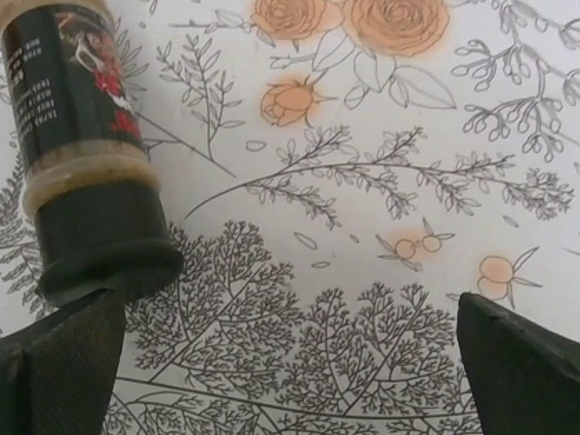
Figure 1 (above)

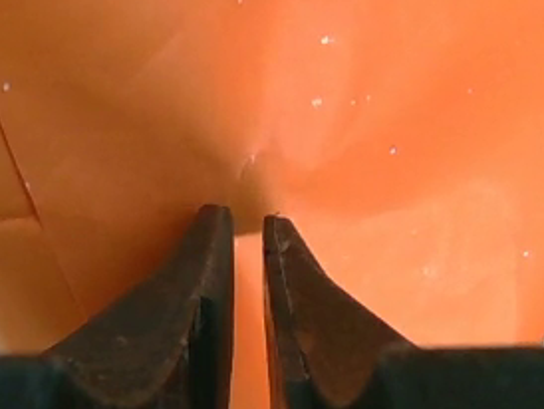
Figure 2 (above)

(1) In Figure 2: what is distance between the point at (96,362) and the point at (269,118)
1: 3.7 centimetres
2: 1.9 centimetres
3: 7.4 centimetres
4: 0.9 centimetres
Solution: 3
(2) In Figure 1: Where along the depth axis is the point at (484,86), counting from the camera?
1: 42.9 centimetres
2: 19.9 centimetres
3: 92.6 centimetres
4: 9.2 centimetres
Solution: 2
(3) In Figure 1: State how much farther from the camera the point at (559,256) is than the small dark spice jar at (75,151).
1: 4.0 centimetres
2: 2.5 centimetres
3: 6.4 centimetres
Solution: 2
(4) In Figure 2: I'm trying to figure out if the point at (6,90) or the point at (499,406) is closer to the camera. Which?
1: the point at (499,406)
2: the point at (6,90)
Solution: 1
